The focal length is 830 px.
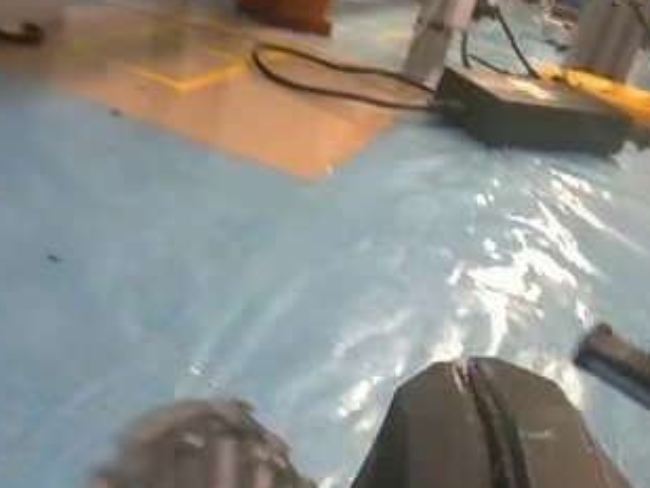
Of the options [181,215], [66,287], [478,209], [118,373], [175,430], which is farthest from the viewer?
[478,209]

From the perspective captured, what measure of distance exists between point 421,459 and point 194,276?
0.348m

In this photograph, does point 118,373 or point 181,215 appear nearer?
point 118,373

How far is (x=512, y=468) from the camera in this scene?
7.1 centimetres

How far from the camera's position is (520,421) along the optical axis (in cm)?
7.6

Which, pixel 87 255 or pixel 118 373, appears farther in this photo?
pixel 87 255

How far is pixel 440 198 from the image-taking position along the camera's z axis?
0.608 m

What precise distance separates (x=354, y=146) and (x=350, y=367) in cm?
33.2

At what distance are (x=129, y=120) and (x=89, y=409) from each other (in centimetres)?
33.9

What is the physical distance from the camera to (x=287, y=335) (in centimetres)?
38.3

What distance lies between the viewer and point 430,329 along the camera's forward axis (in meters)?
0.418

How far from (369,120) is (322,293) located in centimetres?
35.7

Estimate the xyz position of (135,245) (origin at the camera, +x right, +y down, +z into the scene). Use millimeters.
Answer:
(-96, 2, 431)

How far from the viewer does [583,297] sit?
506mm

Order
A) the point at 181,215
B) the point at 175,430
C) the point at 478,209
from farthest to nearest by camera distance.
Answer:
1. the point at 478,209
2. the point at 181,215
3. the point at 175,430

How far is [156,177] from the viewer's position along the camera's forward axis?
1.702ft

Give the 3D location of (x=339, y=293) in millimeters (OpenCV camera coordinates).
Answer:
(9, 27, 432)

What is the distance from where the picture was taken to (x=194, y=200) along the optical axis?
0.499 m

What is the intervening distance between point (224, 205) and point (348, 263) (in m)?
0.088

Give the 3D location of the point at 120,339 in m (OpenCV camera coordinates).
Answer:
(-0.085, 0.041, 0.350)

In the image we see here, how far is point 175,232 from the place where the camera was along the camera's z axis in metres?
0.454

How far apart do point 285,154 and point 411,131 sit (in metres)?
0.192
